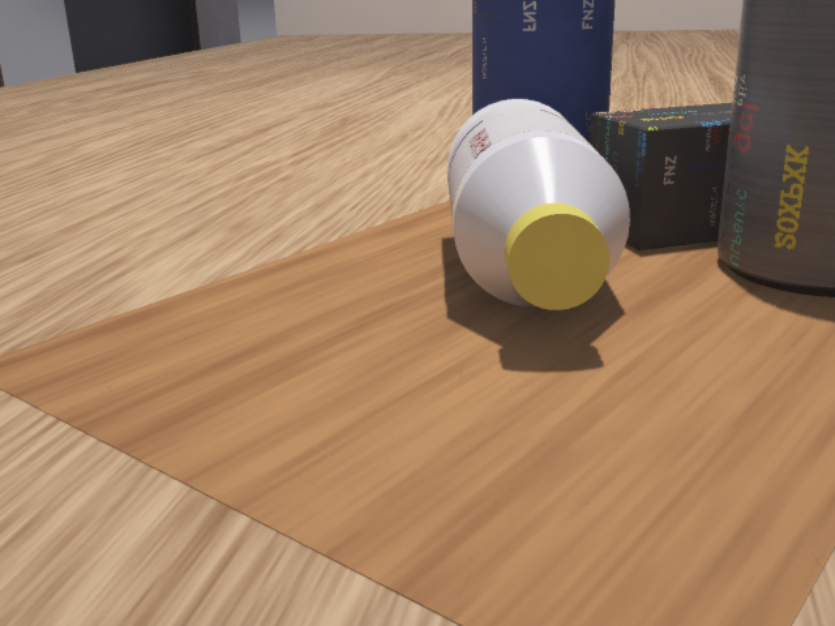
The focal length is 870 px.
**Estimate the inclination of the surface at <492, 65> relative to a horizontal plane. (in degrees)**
90 degrees

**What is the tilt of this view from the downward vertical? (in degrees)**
69 degrees

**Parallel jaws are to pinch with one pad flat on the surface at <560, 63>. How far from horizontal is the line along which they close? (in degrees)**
0 degrees

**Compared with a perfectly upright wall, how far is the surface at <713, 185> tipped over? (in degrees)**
0 degrees

